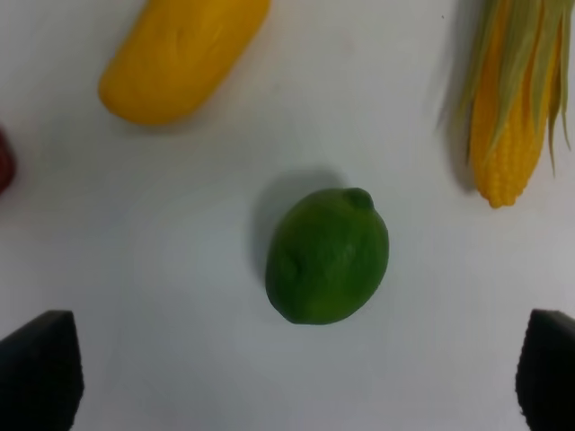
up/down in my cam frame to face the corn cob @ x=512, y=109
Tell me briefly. Up from the camera's view.
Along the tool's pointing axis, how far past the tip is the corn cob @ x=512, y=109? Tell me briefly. Something like 164 millimeters.
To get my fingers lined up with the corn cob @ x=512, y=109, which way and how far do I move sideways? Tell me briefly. It comes to 105 millimeters right.
